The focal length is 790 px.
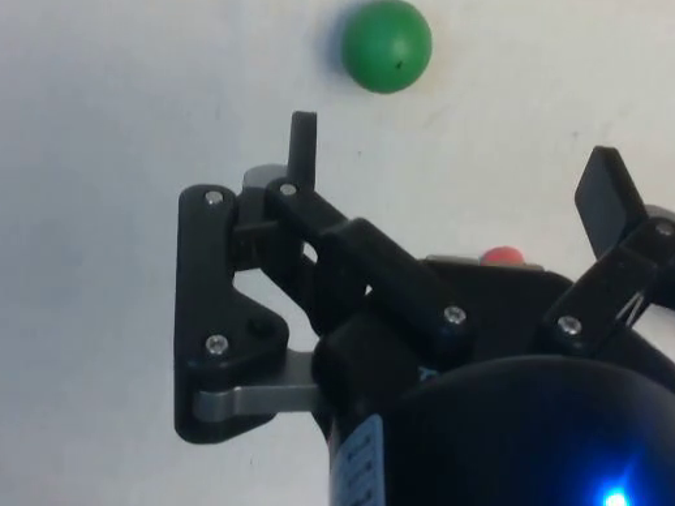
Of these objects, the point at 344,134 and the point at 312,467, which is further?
the point at 312,467

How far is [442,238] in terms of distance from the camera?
0.478 metres

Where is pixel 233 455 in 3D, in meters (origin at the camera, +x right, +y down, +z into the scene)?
(-0.074, 0.146, 0.573)

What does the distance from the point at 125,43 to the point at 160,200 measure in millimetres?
90

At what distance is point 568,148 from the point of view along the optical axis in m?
0.449

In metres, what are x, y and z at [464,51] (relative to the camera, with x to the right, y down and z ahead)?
(0.066, -0.105, 0.415)

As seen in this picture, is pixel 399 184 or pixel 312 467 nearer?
pixel 399 184

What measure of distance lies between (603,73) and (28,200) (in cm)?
32.4

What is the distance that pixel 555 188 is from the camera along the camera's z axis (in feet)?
1.520

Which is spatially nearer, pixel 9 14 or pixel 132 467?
pixel 9 14

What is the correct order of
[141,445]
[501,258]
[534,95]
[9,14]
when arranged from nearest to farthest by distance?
[9,14]
[534,95]
[501,258]
[141,445]

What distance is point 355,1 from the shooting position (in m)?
0.398

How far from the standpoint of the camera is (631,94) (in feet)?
1.420

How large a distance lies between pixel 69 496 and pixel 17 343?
0.476ft

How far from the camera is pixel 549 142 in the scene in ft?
1.465

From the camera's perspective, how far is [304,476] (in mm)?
589

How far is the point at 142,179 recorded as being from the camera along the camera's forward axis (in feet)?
1.465

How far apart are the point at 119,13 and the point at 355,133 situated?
13.4 centimetres

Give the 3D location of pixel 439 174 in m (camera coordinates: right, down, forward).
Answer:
(0.059, -0.045, 0.454)

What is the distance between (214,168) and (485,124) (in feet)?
0.501

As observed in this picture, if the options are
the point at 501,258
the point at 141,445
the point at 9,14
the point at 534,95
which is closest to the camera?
the point at 9,14

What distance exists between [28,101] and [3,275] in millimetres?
115

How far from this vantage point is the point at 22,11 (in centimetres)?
39.3
